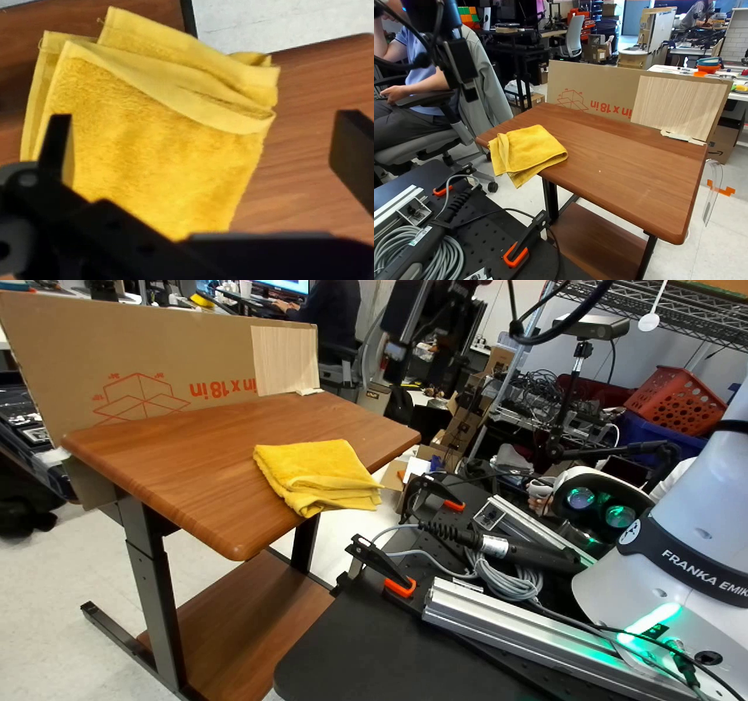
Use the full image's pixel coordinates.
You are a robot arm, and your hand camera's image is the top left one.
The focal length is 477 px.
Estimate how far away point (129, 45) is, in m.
0.34
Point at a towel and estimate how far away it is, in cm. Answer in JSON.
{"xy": [155, 157], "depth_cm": 35.6}
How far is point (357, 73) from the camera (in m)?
0.37
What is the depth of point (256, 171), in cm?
41.0
